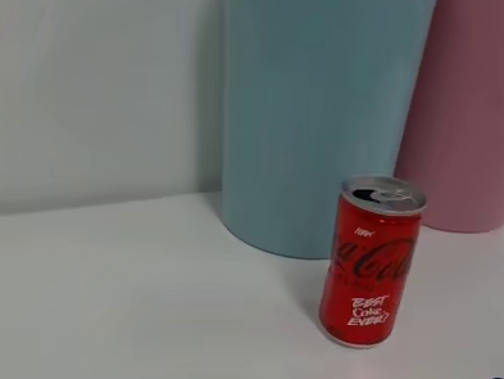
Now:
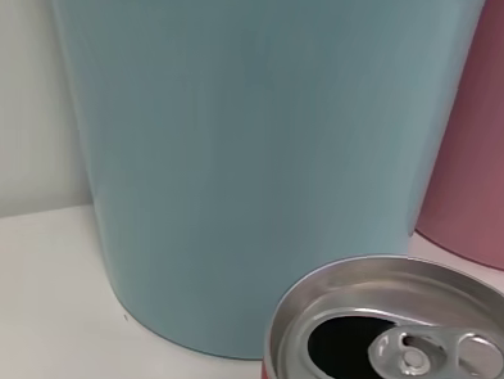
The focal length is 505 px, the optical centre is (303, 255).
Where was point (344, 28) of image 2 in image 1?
[359, 100]
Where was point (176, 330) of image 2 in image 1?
[271, 242]
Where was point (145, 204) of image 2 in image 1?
[267, 174]
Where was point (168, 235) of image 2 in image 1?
[276, 189]
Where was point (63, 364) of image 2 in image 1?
[216, 256]
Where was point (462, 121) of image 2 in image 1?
[415, 145]
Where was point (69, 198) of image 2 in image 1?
[195, 188]
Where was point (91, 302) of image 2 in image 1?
[221, 234]
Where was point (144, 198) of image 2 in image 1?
[267, 171]
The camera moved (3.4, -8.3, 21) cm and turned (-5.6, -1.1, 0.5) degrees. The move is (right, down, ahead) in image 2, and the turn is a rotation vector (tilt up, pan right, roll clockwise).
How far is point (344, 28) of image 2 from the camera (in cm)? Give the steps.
In image 1: (359, 100)
Lens distortion: small
Corrected for the turn = (359, 100) rotated by (5.6, 1.1, -0.5) degrees = (369, 43)
Parallax in x = 369 - 344 = 25 px
Pixels from centre = 369 - 303 = 66 px
Depth = (focal length · move right - pixels from centre · move ahead) / parallax = (505 · 3.4 - 66 · 21) / 25 = (1717 - 1386) / 25 = 331 / 25 = 13.2 cm
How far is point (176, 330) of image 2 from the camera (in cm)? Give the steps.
In image 1: (271, 242)
Lens distortion: small
Corrected for the turn = (271, 242) rotated by (5.6, 1.1, -0.5) degrees = (280, 193)
Parallax in y = 193 - 330 = -137 px
Pixels from centre = 193 - 255 = -62 px
Depth = (focal length · move down - pixels from centre · move ahead) / parallax = (505 · (-8.3) - (-62) · 21) / (-137) = (-4191.5 - (-1302)) / (-137) = -2889.5 / (-137) = 21.1 cm
